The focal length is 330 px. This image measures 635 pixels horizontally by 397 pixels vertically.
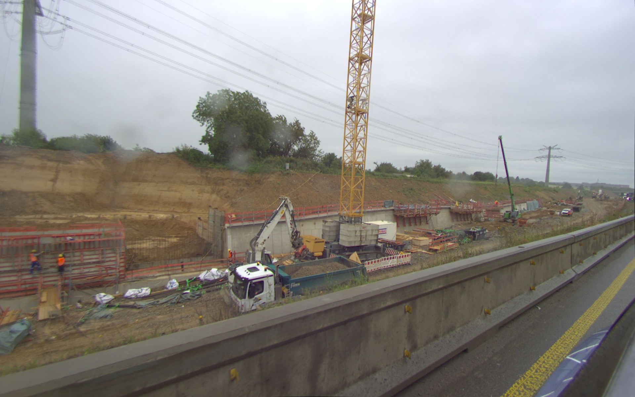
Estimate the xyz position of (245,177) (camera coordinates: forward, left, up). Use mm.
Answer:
(55728, 11483, 2879)

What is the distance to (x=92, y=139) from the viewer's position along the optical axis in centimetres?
6969

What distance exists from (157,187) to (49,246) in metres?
27.2

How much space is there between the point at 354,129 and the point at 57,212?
3961cm

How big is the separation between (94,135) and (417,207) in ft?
220

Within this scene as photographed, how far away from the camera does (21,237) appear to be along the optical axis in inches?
1008

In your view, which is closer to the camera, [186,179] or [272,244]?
[272,244]

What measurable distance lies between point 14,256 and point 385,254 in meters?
32.1

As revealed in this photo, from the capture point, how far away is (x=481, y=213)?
257 ft

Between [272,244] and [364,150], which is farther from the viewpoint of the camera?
[272,244]

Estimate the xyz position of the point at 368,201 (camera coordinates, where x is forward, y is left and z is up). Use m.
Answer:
(55.71, -9.44, -1.20)

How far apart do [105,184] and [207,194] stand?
1535 cm

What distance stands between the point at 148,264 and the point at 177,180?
24.3 metres

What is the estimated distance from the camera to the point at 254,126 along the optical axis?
60.1 meters

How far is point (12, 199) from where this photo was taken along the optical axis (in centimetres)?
4139

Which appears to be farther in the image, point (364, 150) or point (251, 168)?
point (251, 168)

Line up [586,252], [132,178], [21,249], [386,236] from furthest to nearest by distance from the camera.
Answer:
[132,178]
[386,236]
[21,249]
[586,252]

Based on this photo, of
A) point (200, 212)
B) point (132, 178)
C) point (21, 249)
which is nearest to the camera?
point (21, 249)

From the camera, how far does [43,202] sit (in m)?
42.9

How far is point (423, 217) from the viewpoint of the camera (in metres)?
60.6

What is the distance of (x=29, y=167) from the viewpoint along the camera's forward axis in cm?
4581

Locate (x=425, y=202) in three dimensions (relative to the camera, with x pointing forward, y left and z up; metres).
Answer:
(66.95, -22.89, -1.51)

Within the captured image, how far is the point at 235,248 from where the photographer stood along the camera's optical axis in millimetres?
36205
